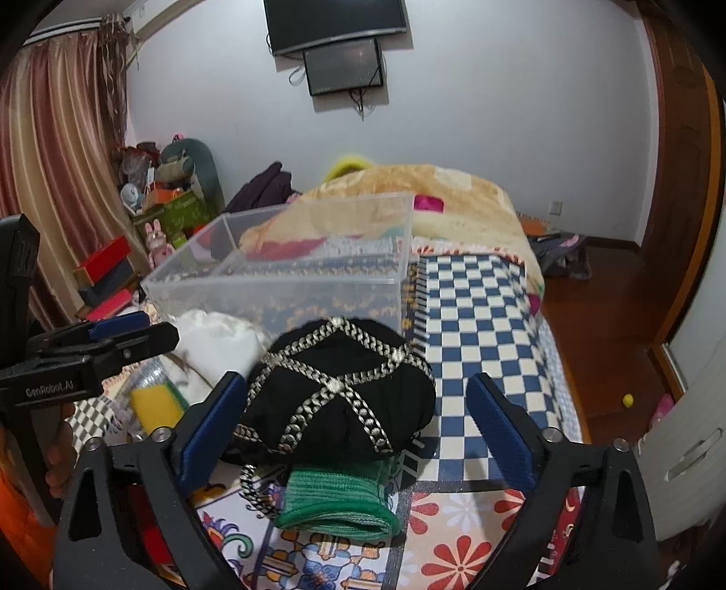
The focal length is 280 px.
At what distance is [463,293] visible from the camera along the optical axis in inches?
9.93

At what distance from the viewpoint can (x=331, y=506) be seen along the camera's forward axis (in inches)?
3.84

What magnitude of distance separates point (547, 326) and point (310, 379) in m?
0.563

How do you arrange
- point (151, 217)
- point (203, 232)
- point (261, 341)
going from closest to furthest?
point (261, 341) < point (203, 232) < point (151, 217)

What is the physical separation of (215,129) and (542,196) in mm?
2110

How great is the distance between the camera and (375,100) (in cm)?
122.0

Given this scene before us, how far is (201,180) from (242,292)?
1722 millimetres

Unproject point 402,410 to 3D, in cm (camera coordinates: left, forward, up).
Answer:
(-2.2, 12.3, -5.1)

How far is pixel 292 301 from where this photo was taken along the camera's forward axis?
19.5cm

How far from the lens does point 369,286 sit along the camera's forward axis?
170 millimetres

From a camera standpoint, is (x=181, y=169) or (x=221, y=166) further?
(x=221, y=166)

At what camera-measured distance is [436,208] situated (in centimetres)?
69.8

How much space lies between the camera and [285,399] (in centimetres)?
12.9

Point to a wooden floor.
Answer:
(603,308)

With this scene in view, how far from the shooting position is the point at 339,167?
1479 mm

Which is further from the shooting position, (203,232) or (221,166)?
(221,166)

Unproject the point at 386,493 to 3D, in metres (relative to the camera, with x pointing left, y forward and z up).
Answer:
(-0.018, 0.126, -0.105)

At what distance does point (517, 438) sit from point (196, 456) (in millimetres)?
92
